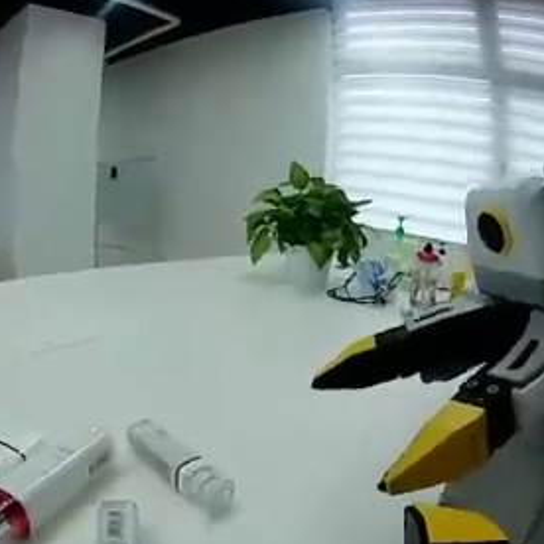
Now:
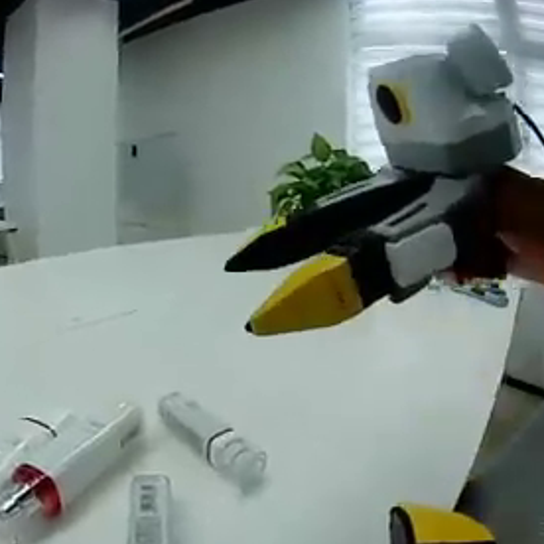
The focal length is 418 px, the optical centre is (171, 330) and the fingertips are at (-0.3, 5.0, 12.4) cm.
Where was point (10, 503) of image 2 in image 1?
out of view
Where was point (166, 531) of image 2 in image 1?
out of view
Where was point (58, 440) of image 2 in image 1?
[27, 464]
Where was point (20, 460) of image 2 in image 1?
out of view
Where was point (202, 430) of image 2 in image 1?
[170, 458]
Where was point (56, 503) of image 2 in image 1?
[25, 527]
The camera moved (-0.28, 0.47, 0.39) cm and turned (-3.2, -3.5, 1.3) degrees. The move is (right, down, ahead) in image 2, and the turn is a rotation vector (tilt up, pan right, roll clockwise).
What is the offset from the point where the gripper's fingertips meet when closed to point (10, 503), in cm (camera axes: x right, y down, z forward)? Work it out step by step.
In image 1: out of view, so can't triangulate
Depth ≈ 26.3 cm
Right of the camera ≈ -11.4 cm
Down from the camera ≈ 12.3 cm
From the fingertips = (right, down, depth) − fingertips = (-11.4, 12.3, 26.3) − (-0.3, 5.0, 12.4) = (-11.1, 7.3, 13.9) cm
Between the fingers? no
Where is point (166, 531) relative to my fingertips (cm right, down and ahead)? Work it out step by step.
In image 1: out of view, so can't triangulate
Depth ≈ 23.3 cm
Right of the camera ≈ -0.3 cm
Down from the camera ≈ 12.2 cm
From the fingertips = (right, down, depth) − fingertips = (-0.3, 12.2, 23.3) − (-0.3, 5.0, 12.4) = (0.0, 7.2, 10.9) cm
Between the fingers? no
